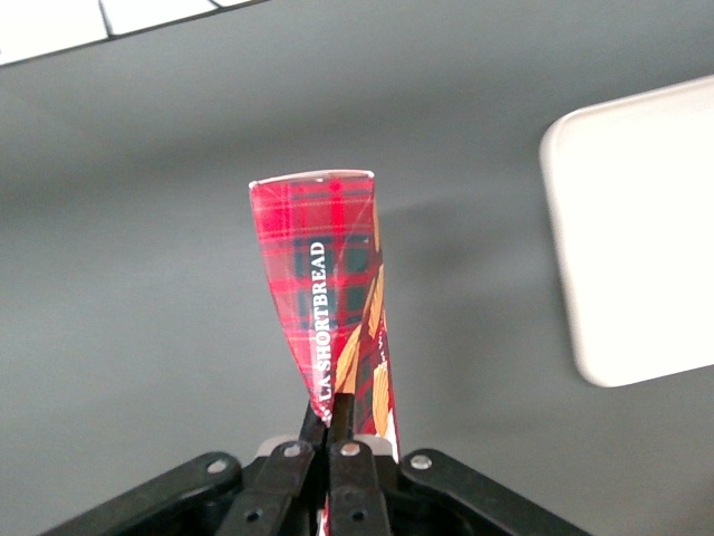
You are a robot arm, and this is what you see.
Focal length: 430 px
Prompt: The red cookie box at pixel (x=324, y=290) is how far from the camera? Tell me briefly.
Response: Maybe 148 mm.

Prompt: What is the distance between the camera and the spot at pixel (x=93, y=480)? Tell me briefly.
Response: Looks like 436 mm.

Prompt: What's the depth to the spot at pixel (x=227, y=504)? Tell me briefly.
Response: About 104 mm.

